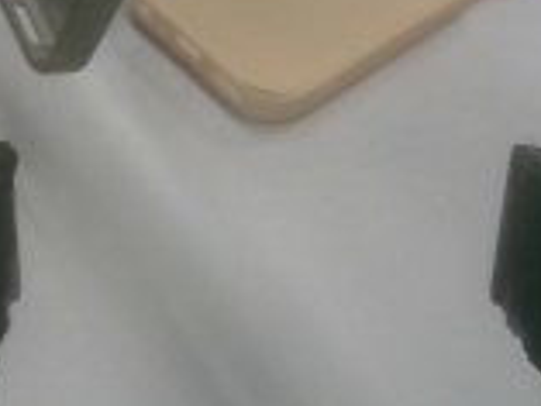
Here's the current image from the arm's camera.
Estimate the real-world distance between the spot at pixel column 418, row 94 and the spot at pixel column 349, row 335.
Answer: Measured in 3D, the distance from the spot at pixel column 418, row 94 to the spot at pixel column 349, row 335 is 8.6cm.
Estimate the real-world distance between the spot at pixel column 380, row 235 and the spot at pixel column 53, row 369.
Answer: Measured in 3D, the distance from the spot at pixel column 380, row 235 to the spot at pixel column 53, row 369 is 9.3cm.
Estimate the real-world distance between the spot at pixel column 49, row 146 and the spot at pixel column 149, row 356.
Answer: Measured in 3D, the distance from the spot at pixel column 49, row 146 to the spot at pixel column 149, row 356 is 7.3cm.
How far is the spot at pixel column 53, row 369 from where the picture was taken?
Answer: The picture puts the spot at pixel column 53, row 369 at a depth of 18.3cm.
